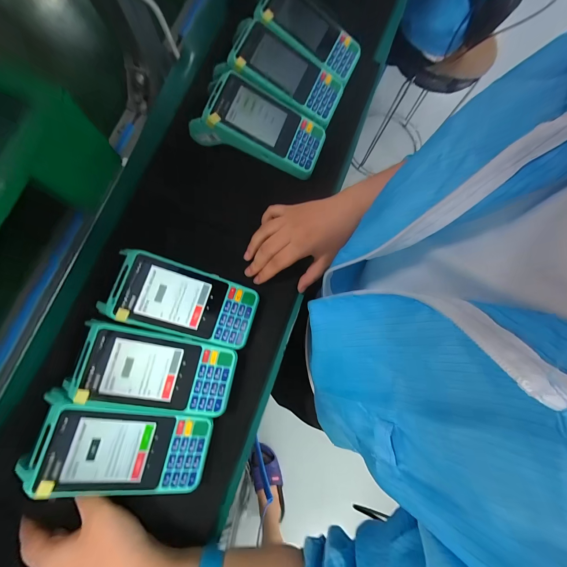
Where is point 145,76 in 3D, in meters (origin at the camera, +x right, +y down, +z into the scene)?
(-0.196, -0.295, 0.362)

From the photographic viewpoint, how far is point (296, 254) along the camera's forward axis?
295mm

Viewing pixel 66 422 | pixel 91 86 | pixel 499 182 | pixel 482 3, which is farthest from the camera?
pixel 482 3

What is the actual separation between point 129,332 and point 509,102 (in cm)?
38.5

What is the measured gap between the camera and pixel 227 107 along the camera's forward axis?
31.1 centimetres

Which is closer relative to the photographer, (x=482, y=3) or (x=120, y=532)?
(x=120, y=532)

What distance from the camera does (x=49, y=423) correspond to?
0.23m

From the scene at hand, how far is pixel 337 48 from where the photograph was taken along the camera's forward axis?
37.3cm

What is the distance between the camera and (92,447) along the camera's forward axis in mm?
238

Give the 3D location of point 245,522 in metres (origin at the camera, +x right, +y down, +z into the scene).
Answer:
(-0.151, 0.943, 1.003)

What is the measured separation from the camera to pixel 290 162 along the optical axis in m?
0.33

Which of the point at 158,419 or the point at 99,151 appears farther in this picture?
the point at 99,151

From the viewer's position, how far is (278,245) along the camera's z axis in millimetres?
293

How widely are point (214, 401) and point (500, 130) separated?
1.162ft

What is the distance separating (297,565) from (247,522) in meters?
1.01

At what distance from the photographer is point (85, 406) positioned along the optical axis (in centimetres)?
23.9

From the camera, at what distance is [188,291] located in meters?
0.28

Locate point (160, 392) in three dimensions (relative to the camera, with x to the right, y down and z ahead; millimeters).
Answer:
(-126, 112, 262)

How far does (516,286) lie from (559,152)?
0.260 ft

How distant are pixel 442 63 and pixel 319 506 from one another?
1.51 m

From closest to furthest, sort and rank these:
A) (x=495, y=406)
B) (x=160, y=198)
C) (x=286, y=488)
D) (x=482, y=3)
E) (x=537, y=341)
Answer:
(x=537, y=341), (x=495, y=406), (x=160, y=198), (x=482, y=3), (x=286, y=488)

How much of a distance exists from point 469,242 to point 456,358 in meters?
0.09
